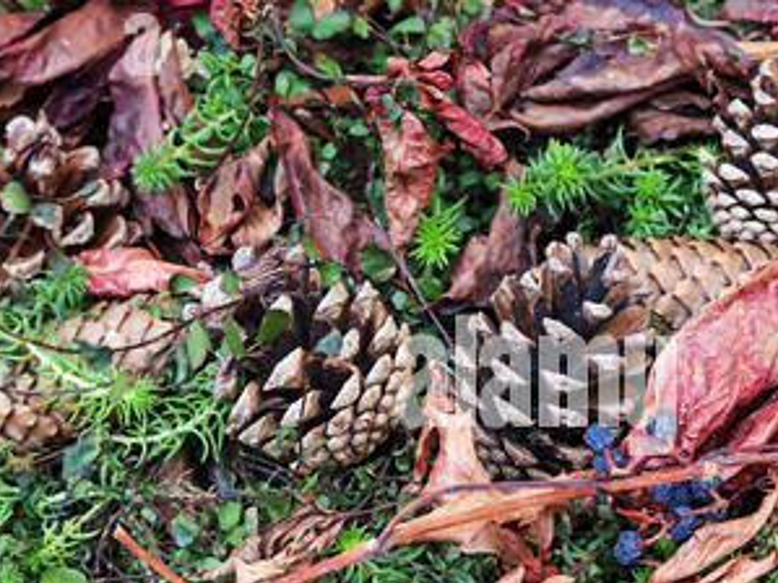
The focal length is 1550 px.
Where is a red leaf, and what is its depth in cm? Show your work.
Location: (407, 170)
Opposite edges: (404, 248), (407, 113)
Size in pixels = √((407 − 404)² + (248 − 113)²) = 135 px
Actual size ≈ 3.7 cm
Distance = focal length × actual size ÷ size in pixels = 1550 × 3.7 ÷ 135 = 42.5 cm
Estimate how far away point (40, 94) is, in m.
0.447
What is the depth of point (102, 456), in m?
0.406
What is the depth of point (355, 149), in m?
0.441
